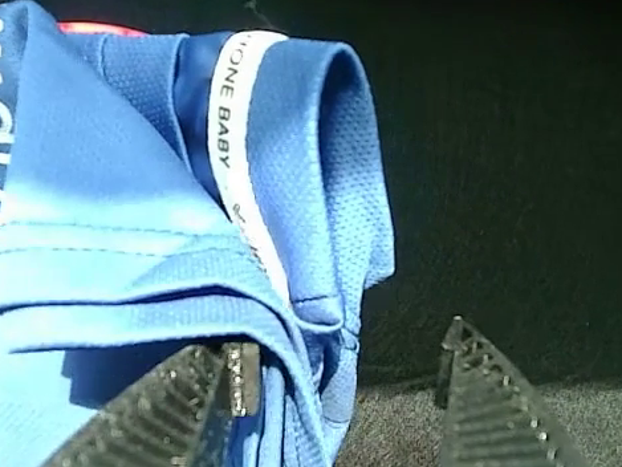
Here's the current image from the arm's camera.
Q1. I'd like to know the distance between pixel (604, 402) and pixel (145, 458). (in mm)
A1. ~305 mm.

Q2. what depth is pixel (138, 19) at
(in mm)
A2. ~249 mm.

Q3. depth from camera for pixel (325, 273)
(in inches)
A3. ~6.0 in.

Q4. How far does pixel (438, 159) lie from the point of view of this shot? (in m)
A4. ~0.298 m.

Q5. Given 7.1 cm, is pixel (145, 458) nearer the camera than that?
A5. Nope.

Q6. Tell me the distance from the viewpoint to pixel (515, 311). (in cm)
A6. ~31.1 cm.

